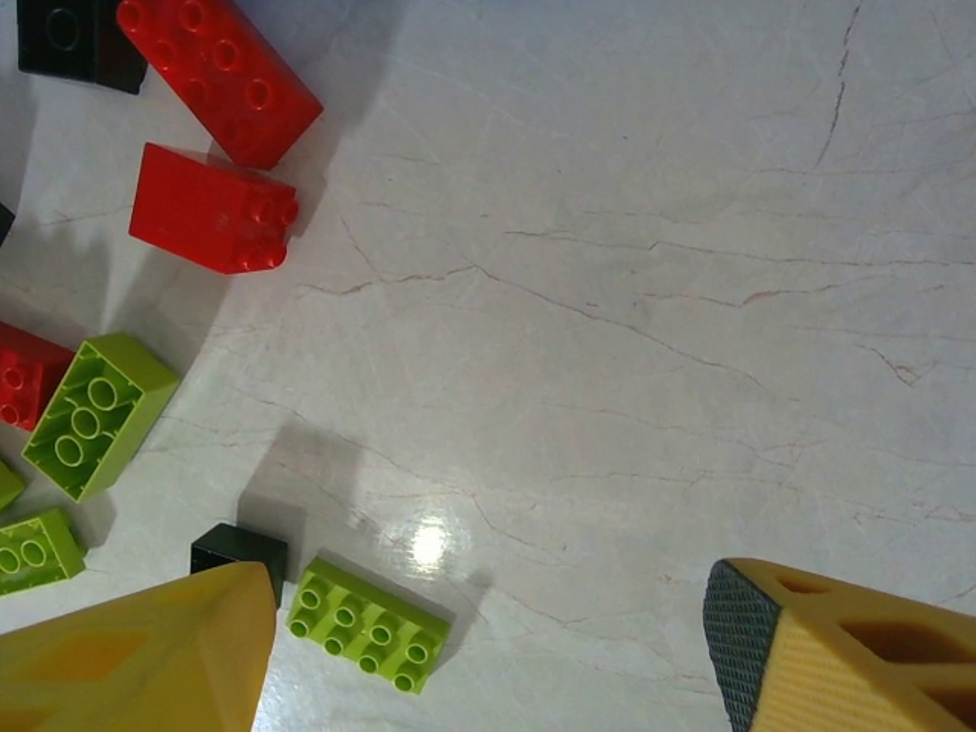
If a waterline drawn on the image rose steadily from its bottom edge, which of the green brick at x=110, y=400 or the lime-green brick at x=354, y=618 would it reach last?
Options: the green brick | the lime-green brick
the green brick
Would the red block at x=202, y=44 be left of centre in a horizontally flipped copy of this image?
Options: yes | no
no
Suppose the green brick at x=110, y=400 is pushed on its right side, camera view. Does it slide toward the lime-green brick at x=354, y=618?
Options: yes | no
no
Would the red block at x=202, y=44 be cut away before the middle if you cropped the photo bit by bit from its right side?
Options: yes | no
no
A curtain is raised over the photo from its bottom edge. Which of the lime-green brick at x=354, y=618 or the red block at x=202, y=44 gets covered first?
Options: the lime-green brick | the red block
the lime-green brick
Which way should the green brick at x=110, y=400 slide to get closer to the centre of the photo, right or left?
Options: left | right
right
